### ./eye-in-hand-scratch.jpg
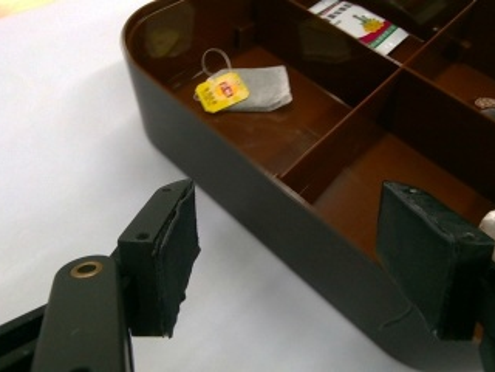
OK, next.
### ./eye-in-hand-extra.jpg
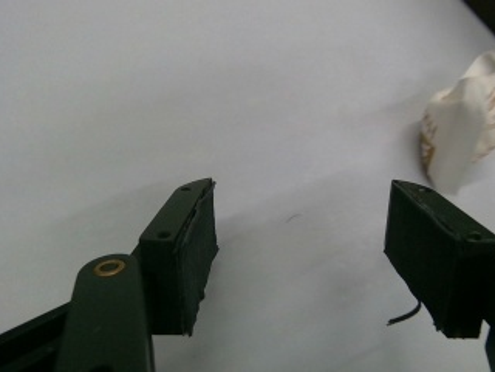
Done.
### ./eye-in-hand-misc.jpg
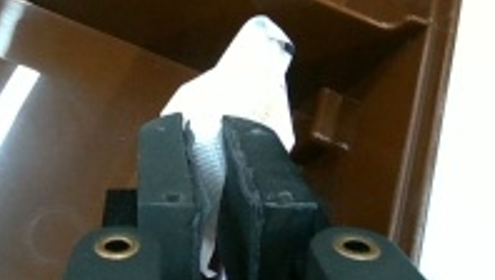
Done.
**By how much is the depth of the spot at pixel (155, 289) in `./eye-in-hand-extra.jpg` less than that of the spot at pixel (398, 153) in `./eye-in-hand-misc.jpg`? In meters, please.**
0.040 meters

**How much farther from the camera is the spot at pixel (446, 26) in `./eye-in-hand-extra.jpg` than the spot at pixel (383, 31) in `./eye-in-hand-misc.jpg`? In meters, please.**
0.040 meters

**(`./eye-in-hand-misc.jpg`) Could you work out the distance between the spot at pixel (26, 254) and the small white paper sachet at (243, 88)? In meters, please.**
About 0.072 meters

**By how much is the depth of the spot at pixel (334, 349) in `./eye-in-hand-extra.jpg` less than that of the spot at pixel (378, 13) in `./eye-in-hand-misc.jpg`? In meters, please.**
0.043 meters

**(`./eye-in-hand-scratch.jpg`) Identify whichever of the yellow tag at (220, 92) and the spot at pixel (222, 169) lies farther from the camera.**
The yellow tag at (220, 92)

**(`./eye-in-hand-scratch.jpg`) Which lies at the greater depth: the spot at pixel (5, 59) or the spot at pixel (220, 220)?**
The spot at pixel (5, 59)

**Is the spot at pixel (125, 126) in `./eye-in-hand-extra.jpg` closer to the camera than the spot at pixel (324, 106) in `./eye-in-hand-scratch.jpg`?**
Yes

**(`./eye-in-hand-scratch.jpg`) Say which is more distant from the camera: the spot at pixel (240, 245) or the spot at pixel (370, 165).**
The spot at pixel (370, 165)

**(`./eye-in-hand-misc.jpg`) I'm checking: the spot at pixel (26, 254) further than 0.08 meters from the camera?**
Yes

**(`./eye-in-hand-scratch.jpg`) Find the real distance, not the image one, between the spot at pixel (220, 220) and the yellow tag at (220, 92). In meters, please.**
About 0.093 meters

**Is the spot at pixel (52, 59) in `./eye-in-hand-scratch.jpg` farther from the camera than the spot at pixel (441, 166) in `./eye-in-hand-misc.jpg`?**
Yes

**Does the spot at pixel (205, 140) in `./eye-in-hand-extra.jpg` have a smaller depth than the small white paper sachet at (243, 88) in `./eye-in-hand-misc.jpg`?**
No

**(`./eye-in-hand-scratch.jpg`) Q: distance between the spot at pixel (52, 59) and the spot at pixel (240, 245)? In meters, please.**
About 0.198 meters

